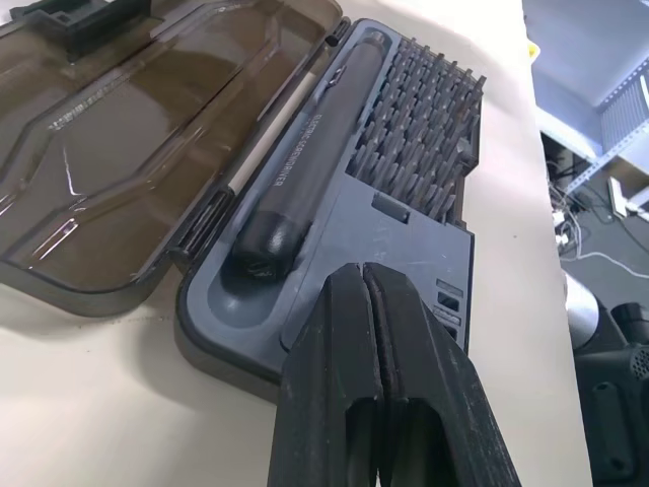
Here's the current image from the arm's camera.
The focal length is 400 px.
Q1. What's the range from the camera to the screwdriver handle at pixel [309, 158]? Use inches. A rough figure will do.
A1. 5 in

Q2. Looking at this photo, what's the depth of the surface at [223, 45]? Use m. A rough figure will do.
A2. 0.17 m

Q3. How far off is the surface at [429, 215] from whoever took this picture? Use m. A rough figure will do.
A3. 0.14 m

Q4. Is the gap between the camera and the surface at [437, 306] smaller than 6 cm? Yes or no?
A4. No

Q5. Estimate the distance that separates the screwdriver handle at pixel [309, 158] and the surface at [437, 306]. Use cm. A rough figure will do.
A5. 6 cm

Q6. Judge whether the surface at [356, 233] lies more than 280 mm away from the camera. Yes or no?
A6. No

